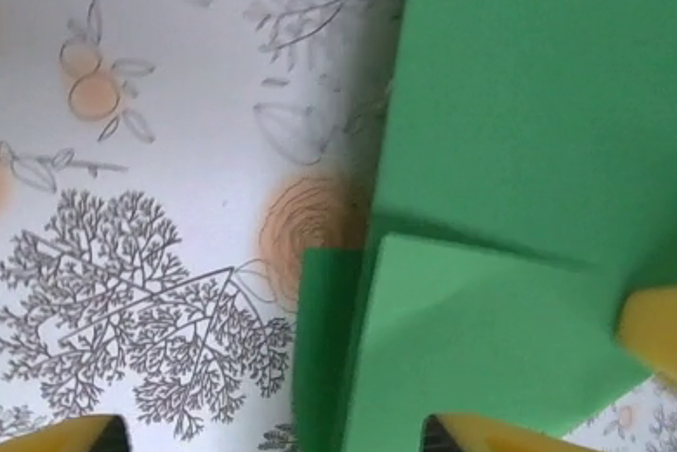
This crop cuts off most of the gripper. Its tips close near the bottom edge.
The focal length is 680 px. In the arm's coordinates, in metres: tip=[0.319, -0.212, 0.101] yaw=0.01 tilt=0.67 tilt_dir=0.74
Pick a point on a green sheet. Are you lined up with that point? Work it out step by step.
Green sheet: at (591, 82)
Spot straight below the gripper: (95, 327)
Gap right in the image ≈ 0.112 m
Gap up in the image ≈ 0.060 m
Image right, in the arm's axes = (cos(yaw), sin(yaw)) = (cos(0.01), sin(0.01)) = (1.000, 0.010)
Image up, in the arm's axes = (-sin(yaw), cos(yaw)) = (-0.010, 1.000)
Move = gap right · image right + gap up · image up = 0.112 · (1.000, 0.010) + 0.060 · (-0.010, 1.000) = (0.111, 0.061) m
Goal = tip + move = (0.319, -0.212) + (0.111, 0.061) = (0.430, -0.151) m
Distance to move = √(0.111² + 0.061²) = 0.127 m
Lined up (within 0.02 m)? 0.127 ≥ 0.02, so no
